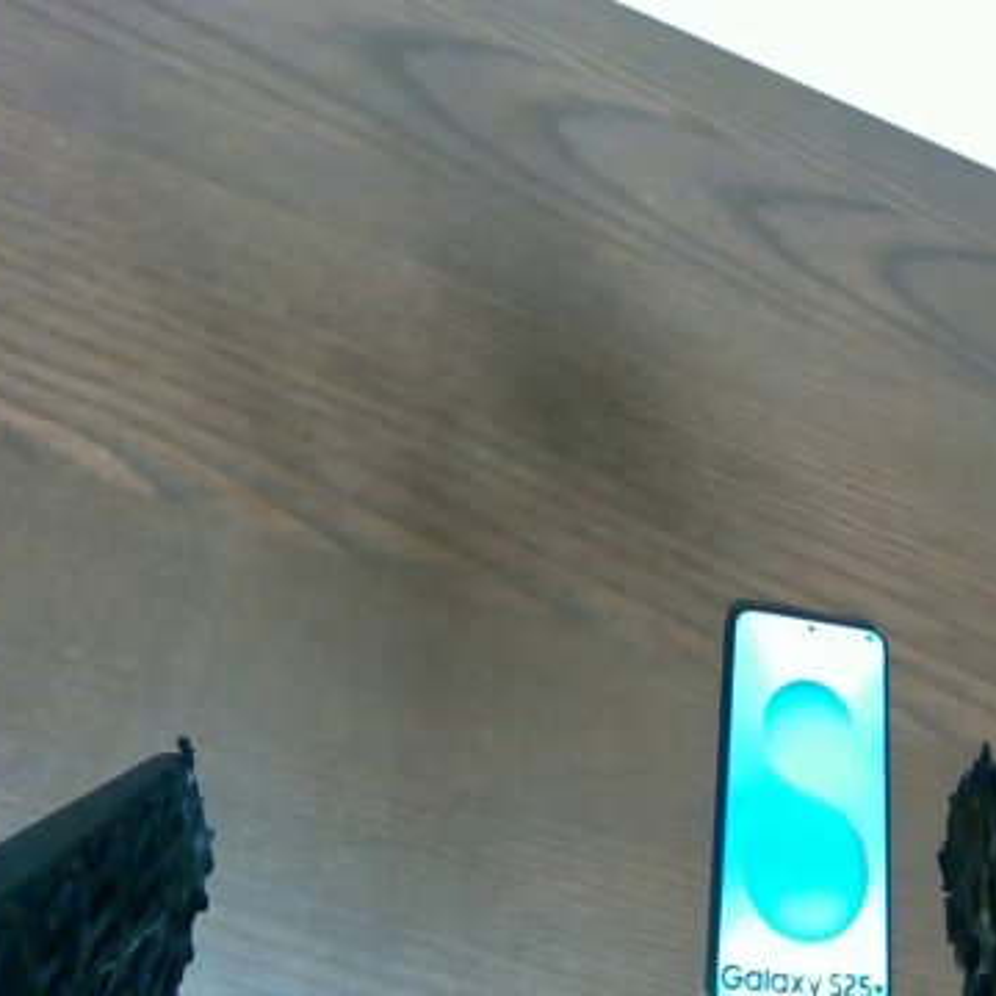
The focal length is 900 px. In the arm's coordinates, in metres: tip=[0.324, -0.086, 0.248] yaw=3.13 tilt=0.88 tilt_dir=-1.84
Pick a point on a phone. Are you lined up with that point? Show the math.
Phone: at (798, 883)
Going straight down, the gripper lands at: (371, 846)
Error right in the picture ≈ 0.166 m
Error up in the picture ≈ -0.013 m
Picture right, in the arm's axes = (cos(yaw), sin(yaw)) = (cos(3.13), sin(3.13)) = (-1.000, 0.012)
Picture up, in the arm's axes = (-sin(yaw), cos(yaw)) = (-0.012, -1.000)
Move = error right × picture right + error up × picture up = 0.166 × (-1.000, 0.012) + (-0.013) × (-0.012, -1.000) = (-0.166, 0.015) m
Target = tip + move = (0.324, -0.086) + (-0.166, 0.015) = (0.158, -0.071) m
Distance to move = √((-0.166)² + 0.015²) = 0.167 m
Lined up (within 0.02 m)? 0.167 ≥ 0.02, so no
